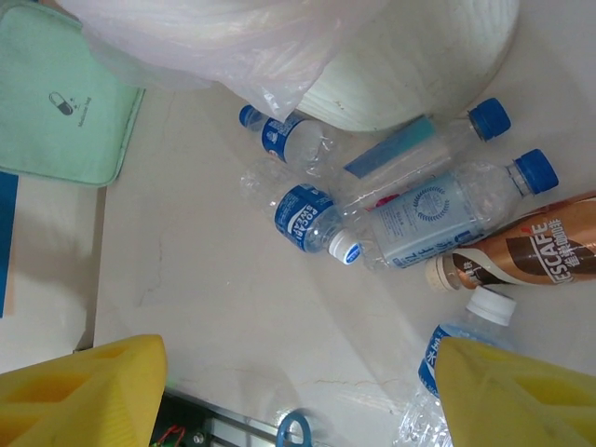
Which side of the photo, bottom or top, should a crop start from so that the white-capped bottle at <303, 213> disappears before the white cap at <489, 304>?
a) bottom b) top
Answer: b
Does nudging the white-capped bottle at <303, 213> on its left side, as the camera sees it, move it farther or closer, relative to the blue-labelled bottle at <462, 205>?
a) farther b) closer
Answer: b
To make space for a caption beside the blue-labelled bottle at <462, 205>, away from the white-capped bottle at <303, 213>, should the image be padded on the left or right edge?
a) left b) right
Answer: b
